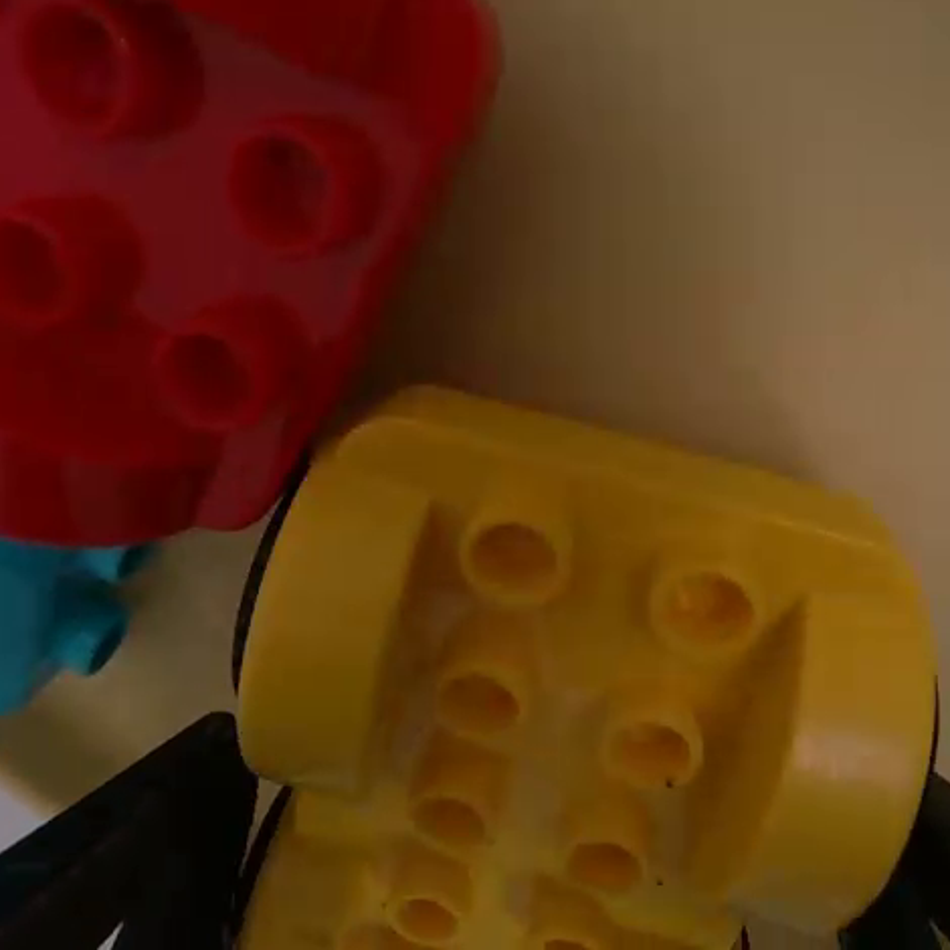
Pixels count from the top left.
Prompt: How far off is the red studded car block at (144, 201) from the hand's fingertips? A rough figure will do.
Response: 7 cm.

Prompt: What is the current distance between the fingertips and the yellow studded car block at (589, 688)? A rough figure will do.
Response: 3 cm.

